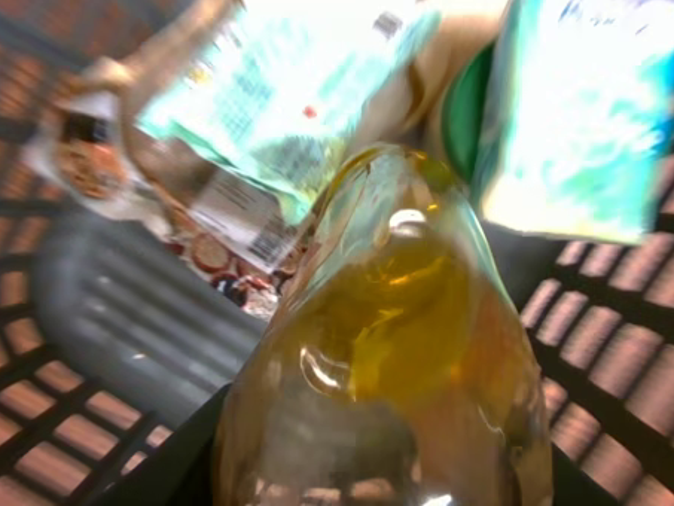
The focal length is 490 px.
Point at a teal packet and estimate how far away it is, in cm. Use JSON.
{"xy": [264, 101], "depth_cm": 19.9}
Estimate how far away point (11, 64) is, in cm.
17.7
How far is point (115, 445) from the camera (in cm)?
22.7
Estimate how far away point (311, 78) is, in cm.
20.5
